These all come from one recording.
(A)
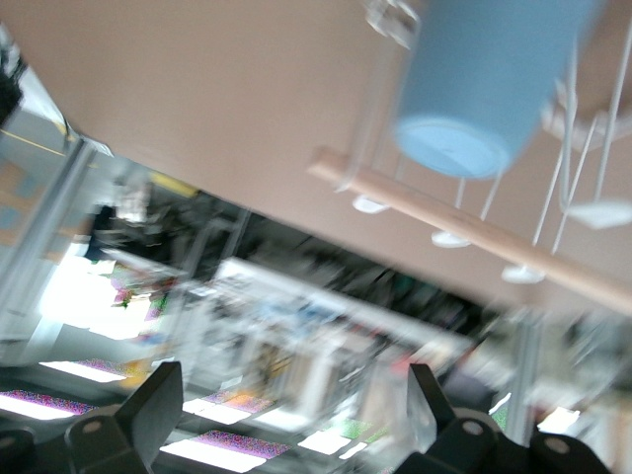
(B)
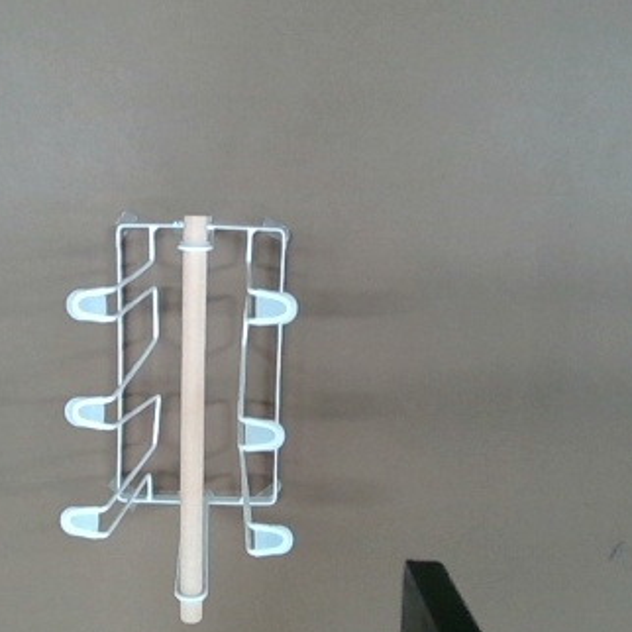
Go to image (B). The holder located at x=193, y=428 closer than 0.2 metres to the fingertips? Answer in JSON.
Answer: {"value": false}
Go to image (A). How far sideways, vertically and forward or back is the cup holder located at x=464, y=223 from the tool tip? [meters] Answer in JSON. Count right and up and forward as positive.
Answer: {"right_m": 0.087, "up_m": 0.068, "forward_m": 0.044}
